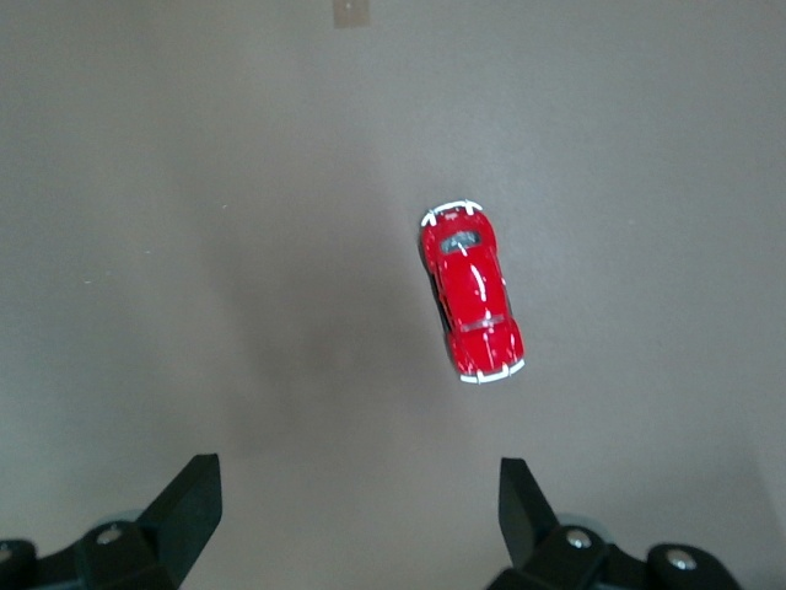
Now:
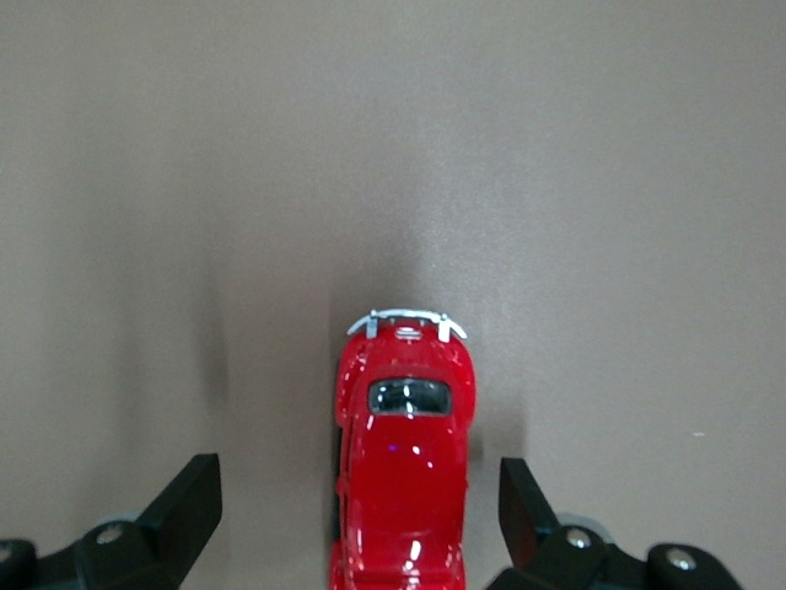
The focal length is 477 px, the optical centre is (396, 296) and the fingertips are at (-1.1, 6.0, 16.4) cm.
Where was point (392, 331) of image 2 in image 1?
[443, 217]
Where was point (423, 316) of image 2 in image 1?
[456, 205]
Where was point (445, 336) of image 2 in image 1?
[470, 211]
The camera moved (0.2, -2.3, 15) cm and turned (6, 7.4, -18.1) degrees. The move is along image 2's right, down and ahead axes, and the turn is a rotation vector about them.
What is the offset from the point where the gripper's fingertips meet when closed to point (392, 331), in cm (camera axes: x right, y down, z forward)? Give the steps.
Same point in image 1: (443, 217)
Lens distortion: small
Corrected for the turn = (443, 217) rotated by (-6, -7.4, 18.1) degrees = (396, 276)
Shift in y = 276 - 331 = -55 px
Pixels from centre = 276 - 296 = -20 px
Depth = (focal length * move down - pixels from centre * move ahead) / shift = (477 * (-2.3) - (-20) * 15) / (-55) = (-1097.1 - (-300)) / (-55) = -797.1 / (-55) = 14.5 cm
Right of the camera = (x - centre x) * depth / focal length = (392 - 396) * 14.5 / 477 = -0.1 cm
Down from the camera = (y - centre y) * depth / focal length = (331 - 296) * 14.5 / 477 = 1.1 cm
From the fingertips = (right, down, depth) - fingertips = (-0.1, 1.1, 14.5) - (-1.1, 6.0, 16.4) = (1.0, -4.9, -1.9) cm
Would the fingertips close on that exact spot? no
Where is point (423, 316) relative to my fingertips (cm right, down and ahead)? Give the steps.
Same point in image 1: (456, 205)
Lens distortion: small
Corrected for the turn = (456, 205) rotated by (-6, -7.4, 18.1) degrees = (412, 269)
Shift in y = 269 - 316 = -47 px
Pixels from centre = 269 - 296 = -27 px
Depth = (focal length * move down - pixels from centre * move ahead) / shift = (477 * (-2.3) - (-27) * 15) / (-47) = (-1097.1 - (-405)) / (-47) = -692.1 / (-47) = 14.7 cm
Right of the camera = (x - centre x) * depth / focal length = (423 - 396) * 14.7 / 477 = 0.8 cm
Down from the camera = (y - centre y) * depth / focal length = (316 - 296) * 14.7 / 477 = 0.6 cm
From the fingertips = (right, down, depth) - fingertips = (0.8, 0.6, 14.7) - (-1.1, 6.0, 16.4) = (1.9, -5.4, -1.7) cm
Would the fingertips close on that exact spot? no
